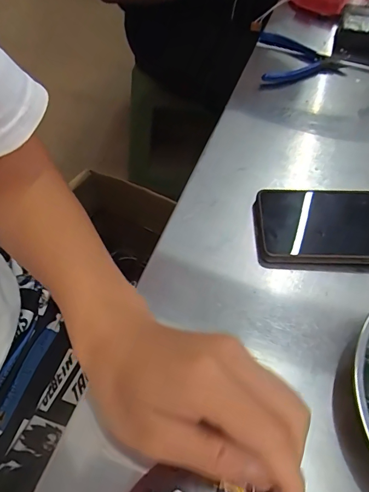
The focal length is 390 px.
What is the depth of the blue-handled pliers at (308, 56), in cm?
53.2
